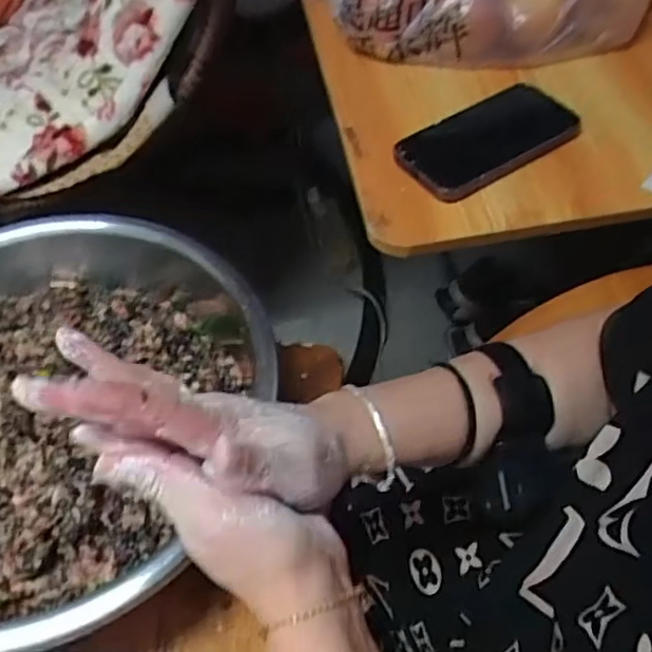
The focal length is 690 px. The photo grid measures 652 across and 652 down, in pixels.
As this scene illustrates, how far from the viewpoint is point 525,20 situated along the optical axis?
0.639 metres

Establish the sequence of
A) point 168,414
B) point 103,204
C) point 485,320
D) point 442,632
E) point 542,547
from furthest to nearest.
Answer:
point 103,204
point 485,320
point 442,632
point 542,547
point 168,414

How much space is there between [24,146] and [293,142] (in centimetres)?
83.7

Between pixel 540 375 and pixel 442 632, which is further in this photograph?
pixel 442 632

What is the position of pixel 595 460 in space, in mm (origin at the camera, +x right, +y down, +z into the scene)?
(153, 76, 388)

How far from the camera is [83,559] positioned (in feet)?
1.670

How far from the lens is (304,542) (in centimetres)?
31.5

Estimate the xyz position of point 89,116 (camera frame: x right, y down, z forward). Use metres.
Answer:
(-0.254, -0.225, 0.737)

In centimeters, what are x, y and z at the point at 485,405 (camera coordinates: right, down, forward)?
(10.0, 5.0, 42.8)

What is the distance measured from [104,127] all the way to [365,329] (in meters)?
0.701

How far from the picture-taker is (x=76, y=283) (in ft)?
2.244

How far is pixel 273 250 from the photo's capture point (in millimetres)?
1352

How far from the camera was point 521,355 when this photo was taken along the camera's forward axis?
45.1cm

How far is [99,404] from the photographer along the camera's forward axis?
11.62 inches

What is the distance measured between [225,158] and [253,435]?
1.219 m

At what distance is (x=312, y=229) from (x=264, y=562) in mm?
1110

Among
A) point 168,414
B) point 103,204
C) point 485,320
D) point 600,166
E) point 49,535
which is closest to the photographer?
point 168,414

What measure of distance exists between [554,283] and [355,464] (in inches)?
34.21

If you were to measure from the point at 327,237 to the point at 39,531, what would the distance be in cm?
96.0

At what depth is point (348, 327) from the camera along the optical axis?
134.7 centimetres

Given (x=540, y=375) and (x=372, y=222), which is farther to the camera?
(x=372, y=222)

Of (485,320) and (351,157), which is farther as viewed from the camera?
(485,320)

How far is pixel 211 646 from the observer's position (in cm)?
53.9
